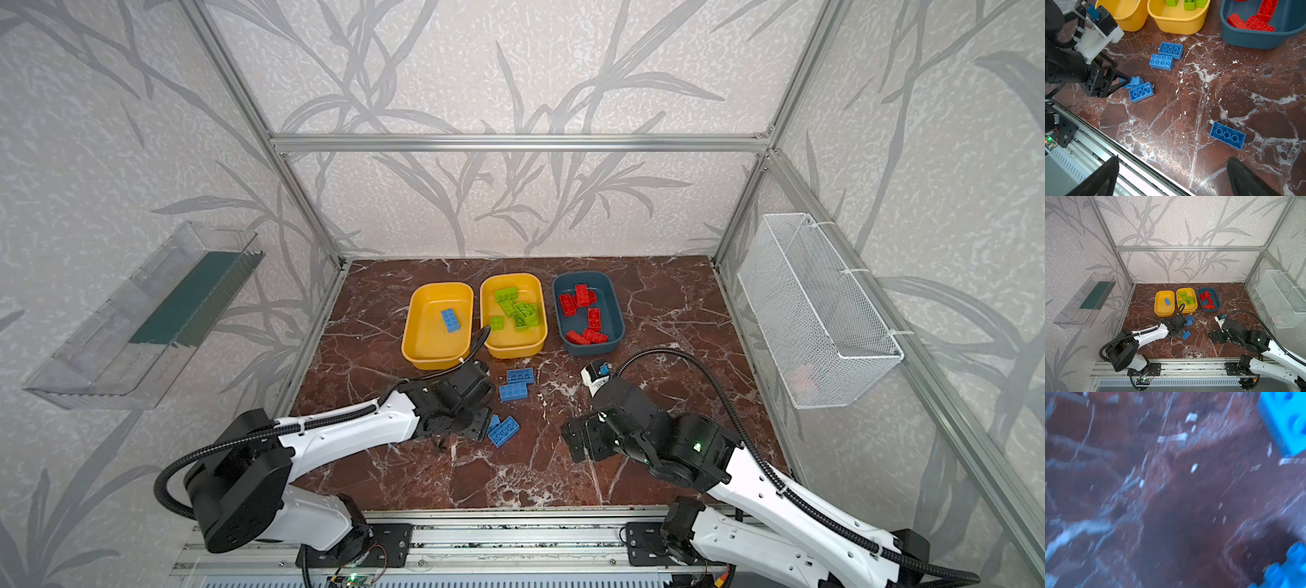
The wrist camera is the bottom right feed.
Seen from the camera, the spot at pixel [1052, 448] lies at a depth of 0.145 metres.
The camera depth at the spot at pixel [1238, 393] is 0.120 metres.
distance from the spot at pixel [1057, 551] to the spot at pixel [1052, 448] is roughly 0.055 metres
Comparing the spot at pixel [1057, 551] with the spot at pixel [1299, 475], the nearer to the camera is the spot at pixel [1299, 475].
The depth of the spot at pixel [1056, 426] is 0.144 metres.
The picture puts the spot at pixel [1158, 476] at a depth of 0.132 metres.
